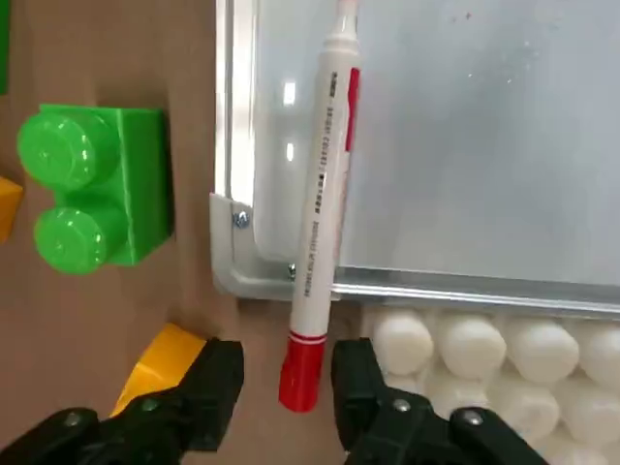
- Determine whether the spot at (481, 169) or the spot at (201, 245) is closer to the camera.
- The spot at (481, 169).
- How far does the yellow block at (160, 363) lie from the point of view of this shot in mm?
- 177mm.
- Please identify which of the spot at (464, 53) and the spot at (299, 421) is nearest the camera.
- The spot at (464, 53).
